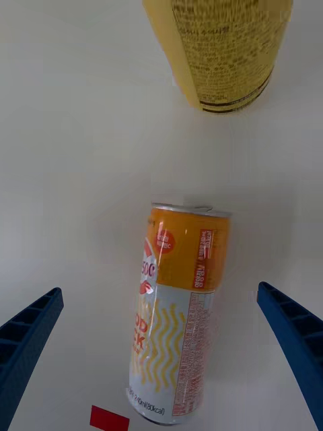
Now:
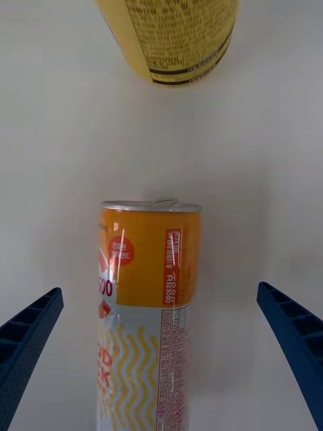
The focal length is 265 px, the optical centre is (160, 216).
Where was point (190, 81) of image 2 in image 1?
[233, 110]
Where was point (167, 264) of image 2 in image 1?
[199, 256]
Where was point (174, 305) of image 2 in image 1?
[201, 290]
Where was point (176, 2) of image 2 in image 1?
[225, 64]
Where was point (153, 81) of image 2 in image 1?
[203, 109]
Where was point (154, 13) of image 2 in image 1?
[208, 70]
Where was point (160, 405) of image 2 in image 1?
[182, 369]
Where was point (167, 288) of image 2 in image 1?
[197, 275]
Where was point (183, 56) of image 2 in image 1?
[228, 94]
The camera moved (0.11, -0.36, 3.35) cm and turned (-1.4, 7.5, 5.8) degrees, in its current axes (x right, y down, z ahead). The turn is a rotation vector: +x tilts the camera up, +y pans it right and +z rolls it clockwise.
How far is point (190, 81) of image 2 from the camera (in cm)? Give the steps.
In image 1: (233, 110)
Lens distortion: small
Corrected for the turn = (233, 110) rotated by (1.4, -7.5, -5.8) degrees = (186, 100)
Disparity in y = 100 − 81 = 19 px
Pixels from centre = 100 − 216 = -116 px
Depth = (focal length × move down − pixels from centre × move ahead) ÷ disparity = (265 × (-0.36) − (-116) × 3.35) ÷ 19 = (-95.4 − (-388.6)) ÷ 19 = 293.2 ÷ 19 = 15.4 cm
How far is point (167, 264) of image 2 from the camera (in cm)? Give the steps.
In image 1: (199, 256)
Lens distortion: small
Corrected for the turn = (199, 256) rotated by (1.4, -7.5, -5.8) degrees = (167, 247)
Disparity in y = 247 − 264 = -17 px
Pixels from centre = 247 − 216 = 31 px
Depth = (focal length × move down − pixels from centre × move ahead) ÷ disparity = (265 × (-0.36) − 31 × 3.35) ÷ (-17) = (-95.4 − 103.85) ÷ (-17) = -199.25 ÷ (-17) = 11.7 cm
